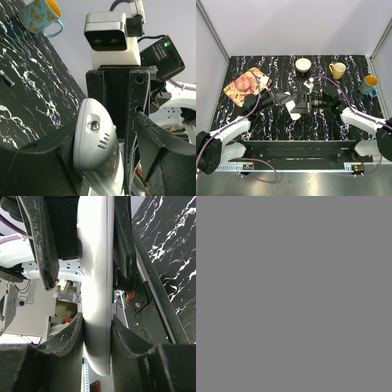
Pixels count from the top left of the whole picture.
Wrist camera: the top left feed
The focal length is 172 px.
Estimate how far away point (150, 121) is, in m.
0.116
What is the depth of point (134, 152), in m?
0.184
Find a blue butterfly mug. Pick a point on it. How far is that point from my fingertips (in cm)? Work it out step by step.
Where the fingertips would meet: at (112, 114), depth ≈ 14.9 cm
Blue butterfly mug: at (41, 14), depth ≈ 54.0 cm
Ahead = object depth - fingertip depth = 54.0 - 14.9 = 39.1 cm
Right of the fingertips ≈ -23.0 cm
Down from the fingertips ≈ -26.8 cm
Distance = √(ahead² + right² + down²) = √(39.1² + (-23.0)² + (-26.8)²) = 52.7 cm
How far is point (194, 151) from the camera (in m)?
0.064
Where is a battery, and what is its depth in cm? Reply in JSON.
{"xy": [5, 77], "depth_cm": 39.9}
